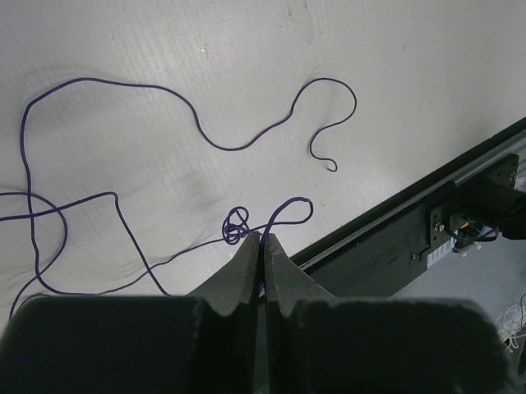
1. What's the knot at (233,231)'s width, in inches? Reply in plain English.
A grasp on the knot at (233,231) requires a jaw opening of about 1.0 inches.
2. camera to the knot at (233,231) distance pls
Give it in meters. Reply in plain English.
Measured from the camera, the knot at (233,231) is 0.315 meters away.
